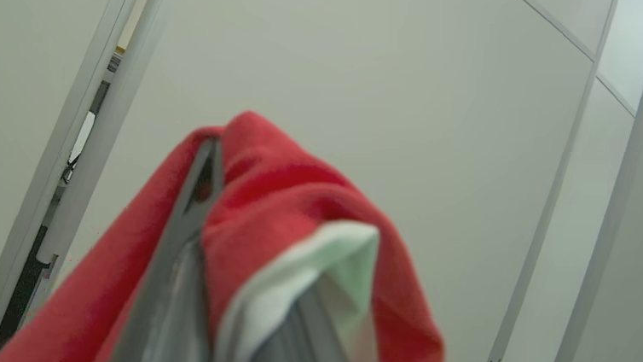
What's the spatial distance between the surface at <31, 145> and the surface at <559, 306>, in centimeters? I get 123.3 centimeters.
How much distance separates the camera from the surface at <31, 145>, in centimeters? I'd say 45.8 centimeters.
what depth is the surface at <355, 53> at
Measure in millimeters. Looks like 718 millimeters.
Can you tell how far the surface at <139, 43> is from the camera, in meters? I'd estimate 0.506 meters.
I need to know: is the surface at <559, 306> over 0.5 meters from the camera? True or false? True.
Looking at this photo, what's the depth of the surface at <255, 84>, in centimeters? About 62.2 centimeters.
